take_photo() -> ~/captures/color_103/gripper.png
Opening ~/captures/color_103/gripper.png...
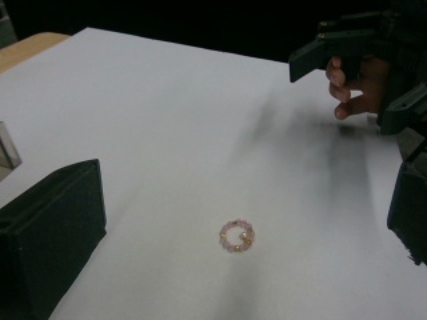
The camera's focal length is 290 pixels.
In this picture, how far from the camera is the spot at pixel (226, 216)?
Depth: 23.6 centimetres.
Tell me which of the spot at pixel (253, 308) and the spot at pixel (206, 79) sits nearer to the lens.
It looks like the spot at pixel (253, 308) is nearer.
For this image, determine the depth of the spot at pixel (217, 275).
19.9 centimetres, roughly.
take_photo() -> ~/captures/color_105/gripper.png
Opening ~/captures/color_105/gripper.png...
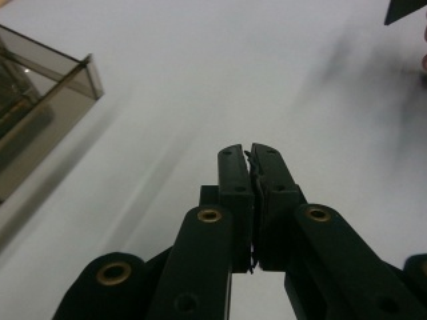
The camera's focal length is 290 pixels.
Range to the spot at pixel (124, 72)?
About 27.6 centimetres from the camera.
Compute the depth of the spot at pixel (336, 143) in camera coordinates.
About 25.0 centimetres from the camera.
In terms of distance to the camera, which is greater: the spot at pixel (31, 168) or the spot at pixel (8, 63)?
I think the spot at pixel (8, 63).
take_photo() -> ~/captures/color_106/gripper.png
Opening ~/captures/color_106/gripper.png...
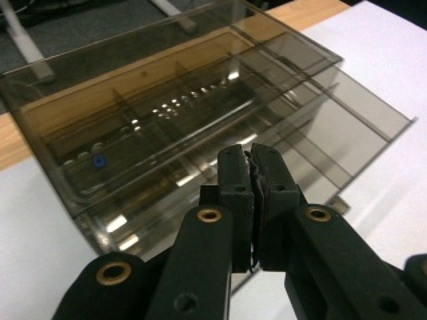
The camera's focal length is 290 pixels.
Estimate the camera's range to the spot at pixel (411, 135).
34.0 centimetres.
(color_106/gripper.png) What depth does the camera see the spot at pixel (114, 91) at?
I'd say 27.1 centimetres.
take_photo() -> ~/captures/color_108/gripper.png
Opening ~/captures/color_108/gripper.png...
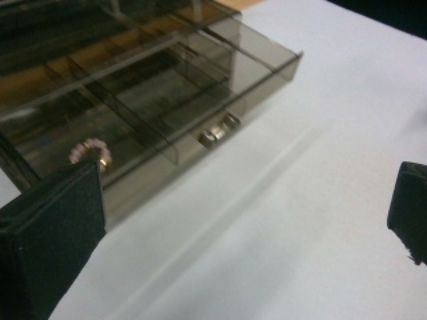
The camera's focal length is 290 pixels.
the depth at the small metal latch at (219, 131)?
Close to 20.4 centimetres.
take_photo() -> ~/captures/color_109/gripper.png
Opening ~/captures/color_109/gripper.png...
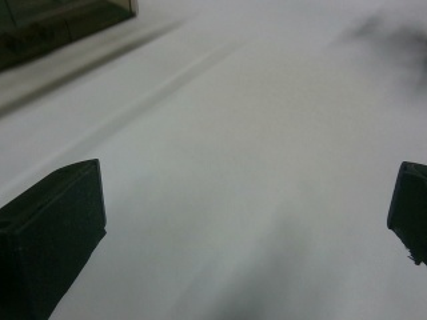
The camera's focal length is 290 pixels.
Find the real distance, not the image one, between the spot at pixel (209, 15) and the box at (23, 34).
roughly 18.8 centimetres
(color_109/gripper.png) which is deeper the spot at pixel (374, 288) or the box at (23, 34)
It's the box at (23, 34).
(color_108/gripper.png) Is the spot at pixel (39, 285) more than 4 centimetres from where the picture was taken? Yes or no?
yes
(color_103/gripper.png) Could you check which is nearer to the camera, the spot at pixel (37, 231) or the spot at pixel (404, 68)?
Pretty sure it's the spot at pixel (37, 231).
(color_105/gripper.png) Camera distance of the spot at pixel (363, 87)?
The spot at pixel (363, 87) sits about 28.7 centimetres away.
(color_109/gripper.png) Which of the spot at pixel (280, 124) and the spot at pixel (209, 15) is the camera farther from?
The spot at pixel (209, 15), it's more distant.
